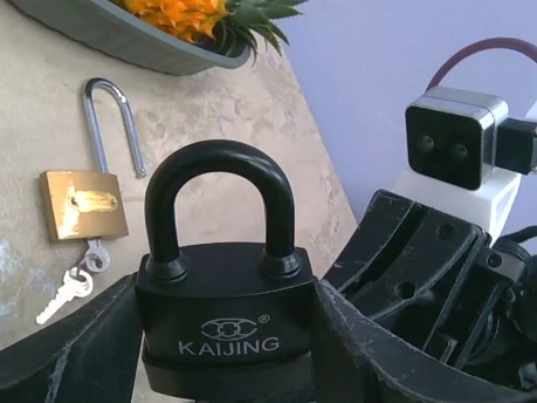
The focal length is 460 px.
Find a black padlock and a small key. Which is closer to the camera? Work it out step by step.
Black padlock: at (226, 307), depth ≈ 12.6 cm
Small key: at (77, 286), depth ≈ 29.0 cm
Comparison: 12.6 < 29.0
Answer: black padlock
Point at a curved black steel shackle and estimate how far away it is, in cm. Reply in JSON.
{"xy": [205, 157], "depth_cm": 11.8}
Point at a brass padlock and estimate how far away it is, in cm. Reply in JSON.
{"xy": [83, 207], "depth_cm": 29.3}
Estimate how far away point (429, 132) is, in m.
0.221
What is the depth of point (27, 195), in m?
0.281
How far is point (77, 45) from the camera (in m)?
0.348
